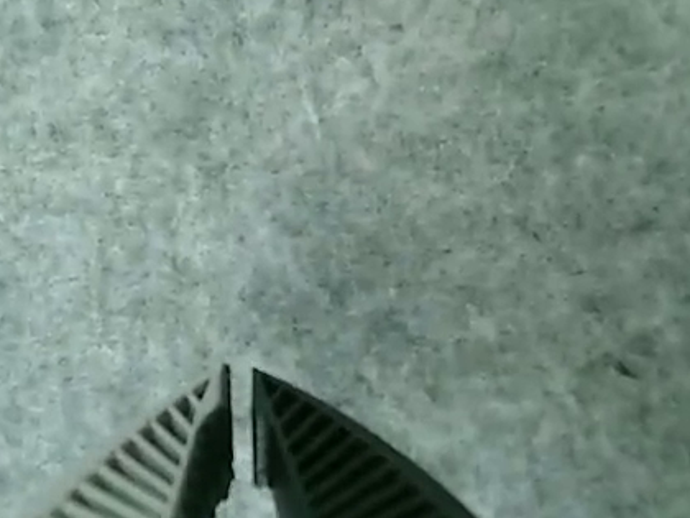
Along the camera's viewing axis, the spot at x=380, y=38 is 13.0 centimetres out.
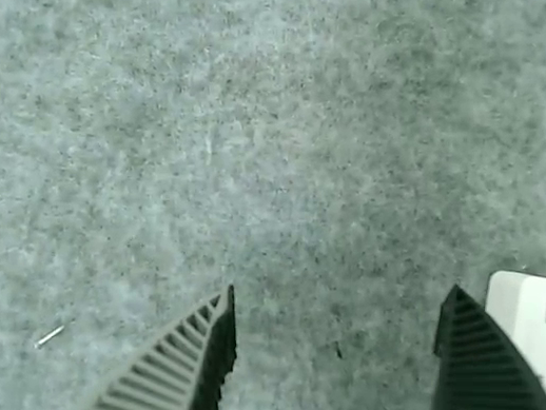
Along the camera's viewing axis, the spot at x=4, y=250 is 12.7 centimetres out.
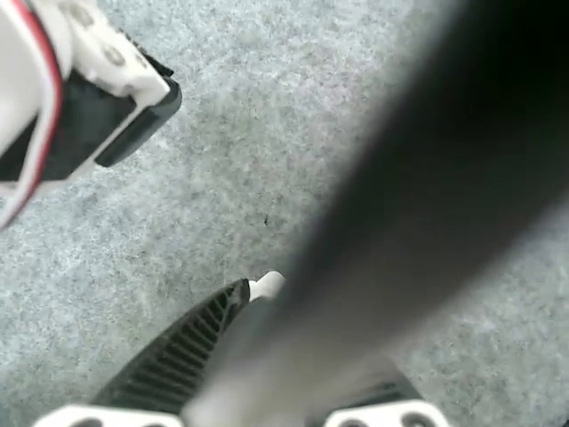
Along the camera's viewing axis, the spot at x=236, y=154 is 19.9 centimetres out.
